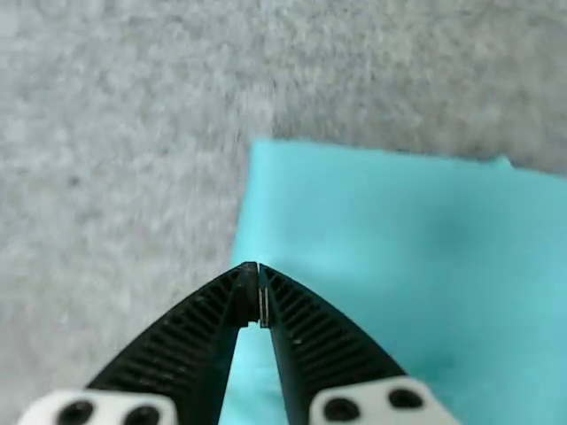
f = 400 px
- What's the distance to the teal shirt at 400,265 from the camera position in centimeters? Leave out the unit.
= 15.3
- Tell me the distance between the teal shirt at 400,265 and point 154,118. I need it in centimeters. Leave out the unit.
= 10.6
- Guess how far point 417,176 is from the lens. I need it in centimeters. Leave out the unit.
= 14.6
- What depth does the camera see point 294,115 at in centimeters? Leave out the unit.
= 14.5
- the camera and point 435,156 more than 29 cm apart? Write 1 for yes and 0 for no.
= 0
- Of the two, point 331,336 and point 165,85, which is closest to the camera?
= point 331,336
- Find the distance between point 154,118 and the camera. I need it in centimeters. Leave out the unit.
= 14.6
